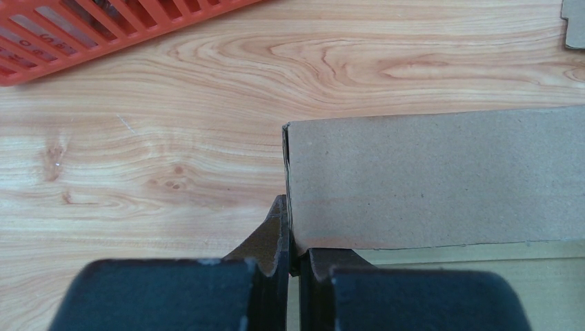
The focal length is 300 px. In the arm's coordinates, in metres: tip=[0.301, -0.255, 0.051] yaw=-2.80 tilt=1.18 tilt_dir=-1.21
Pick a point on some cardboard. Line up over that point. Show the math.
Cardboard: pixel (463, 178)
Where the gripper would land: (294, 203)
Gap right in the image ~ 0.057 m
Gap up in the image ~ -0.001 m
Image right, in the arm's axes = (cos(yaw), sin(yaw)) = (cos(-2.80), sin(-2.80)) = (-0.942, -0.335)
Image up, in the arm's axes = (-sin(yaw), cos(yaw)) = (0.335, -0.942)
Move = gap right * image right + gap up * image up = 0.057 * (-0.942, -0.335) + (-0.001) * (0.335, -0.942) = (-0.054, -0.018) m
Target = tip + move = (0.301, -0.255) + (-0.054, -0.018) = (0.247, -0.273) m
Length of the move = sqrt((-0.054)**2 + (-0.018)**2) = 0.057 m
Lined up already (within 0.02 m)? 0.057 >= 0.02, so no
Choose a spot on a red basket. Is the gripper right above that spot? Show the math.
Red basket: pixel (57, 32)
Where the gripper would land: (294, 203)
Gap right in the image ~ -0.147 m
Gap up in the image ~ 0.104 m
Image right, in the arm's axes = (cos(yaw), sin(yaw)) = (cos(-2.80), sin(-2.80)) = (-0.942, -0.335)
Image up, in the arm's axes = (-sin(yaw), cos(yaw)) = (0.335, -0.942)
Move = gap right * image right + gap up * image up = -0.147 * (-0.942, -0.335) + 0.104 * (0.335, -0.942) = (0.173, -0.049) m
Target = tip + move = (0.301, -0.255) + (0.173, -0.049) = (0.474, -0.304) m
Length of the move = sqrt(0.173**2 + (-0.049)**2) = 0.180 m
Lined up (within 0.02 m)? 0.180 >= 0.02, so no
